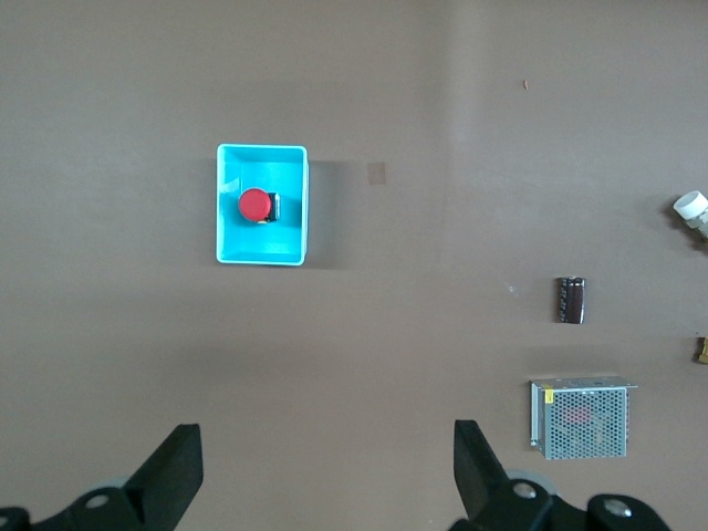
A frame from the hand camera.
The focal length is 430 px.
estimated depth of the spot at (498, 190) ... 58.4 centimeters.
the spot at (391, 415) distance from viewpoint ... 61.4 centimeters.
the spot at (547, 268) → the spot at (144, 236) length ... 56.3 centimeters.
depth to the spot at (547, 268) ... 59.1 centimeters.
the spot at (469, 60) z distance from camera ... 56.9 centimeters.
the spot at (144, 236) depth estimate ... 59.9 centimeters.
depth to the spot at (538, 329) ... 59.9 centimeters.
